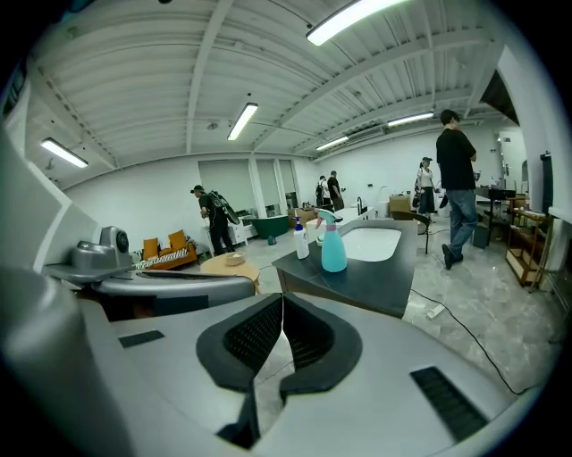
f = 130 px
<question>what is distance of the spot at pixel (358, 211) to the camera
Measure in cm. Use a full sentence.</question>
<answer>The distance between the lens and the spot at pixel (358, 211) is 199.1 centimetres.</answer>
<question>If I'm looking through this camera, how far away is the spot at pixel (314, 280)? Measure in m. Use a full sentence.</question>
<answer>The spot at pixel (314, 280) appears at a camera distance of 0.382 metres.</answer>
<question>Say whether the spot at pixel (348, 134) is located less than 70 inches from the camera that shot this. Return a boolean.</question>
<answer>false</answer>
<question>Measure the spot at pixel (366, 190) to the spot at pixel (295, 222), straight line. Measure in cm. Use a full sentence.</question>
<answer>Between the spot at pixel (366, 190) and the spot at pixel (295, 222), the distance is 271.1 centimetres.</answer>
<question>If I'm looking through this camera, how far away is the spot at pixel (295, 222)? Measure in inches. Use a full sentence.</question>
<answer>The spot at pixel (295, 222) lies at roughly 169.2 inches from the camera.</answer>
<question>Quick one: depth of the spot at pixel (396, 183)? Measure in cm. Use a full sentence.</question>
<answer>The distance from the camera to the spot at pixel (396, 183) is 331.8 centimetres.</answer>
